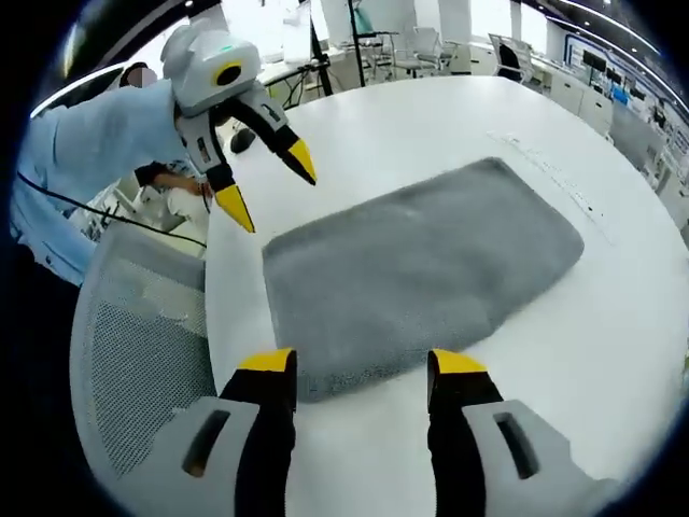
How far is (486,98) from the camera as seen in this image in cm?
46.4

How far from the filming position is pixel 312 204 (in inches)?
11.83

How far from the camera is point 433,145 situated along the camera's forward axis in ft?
1.105

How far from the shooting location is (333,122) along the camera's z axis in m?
0.445

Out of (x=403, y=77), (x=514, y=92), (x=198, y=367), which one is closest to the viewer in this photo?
(x=198, y=367)

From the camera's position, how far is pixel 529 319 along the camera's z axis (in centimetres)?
16.7

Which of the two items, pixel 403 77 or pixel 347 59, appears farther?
pixel 403 77

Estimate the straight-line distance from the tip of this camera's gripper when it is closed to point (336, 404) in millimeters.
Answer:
88

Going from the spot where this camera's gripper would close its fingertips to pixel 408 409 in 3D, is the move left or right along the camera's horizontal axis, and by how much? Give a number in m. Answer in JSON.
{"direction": "right", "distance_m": 0.034}

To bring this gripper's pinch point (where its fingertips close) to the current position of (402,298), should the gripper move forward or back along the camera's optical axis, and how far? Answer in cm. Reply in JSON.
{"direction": "forward", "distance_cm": 7.7}

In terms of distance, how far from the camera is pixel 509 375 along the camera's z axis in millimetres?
145

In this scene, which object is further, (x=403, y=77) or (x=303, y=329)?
(x=403, y=77)

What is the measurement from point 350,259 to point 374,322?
72mm

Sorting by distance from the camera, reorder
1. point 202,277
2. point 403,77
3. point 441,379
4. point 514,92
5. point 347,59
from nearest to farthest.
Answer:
point 441,379, point 202,277, point 514,92, point 347,59, point 403,77

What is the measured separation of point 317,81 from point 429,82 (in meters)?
3.138

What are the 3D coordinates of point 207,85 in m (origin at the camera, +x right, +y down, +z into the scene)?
(-0.118, -0.132, 0.117)

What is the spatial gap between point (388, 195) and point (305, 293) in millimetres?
157

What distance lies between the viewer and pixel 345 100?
527 mm

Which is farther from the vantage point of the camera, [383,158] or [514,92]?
[514,92]

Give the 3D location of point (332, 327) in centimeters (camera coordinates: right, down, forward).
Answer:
(-2.0, 7.0, 19.9)

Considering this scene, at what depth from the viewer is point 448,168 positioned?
0.298m

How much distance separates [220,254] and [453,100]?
0.623 m

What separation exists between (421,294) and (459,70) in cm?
410.9

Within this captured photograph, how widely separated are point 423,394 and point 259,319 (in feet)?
0.581

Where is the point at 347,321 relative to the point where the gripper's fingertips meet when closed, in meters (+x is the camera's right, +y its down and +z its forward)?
(-0.017, 0.009, 0.072)

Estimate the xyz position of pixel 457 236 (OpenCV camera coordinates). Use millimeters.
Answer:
(112, -16, 230)

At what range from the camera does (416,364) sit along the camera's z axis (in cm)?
17.1
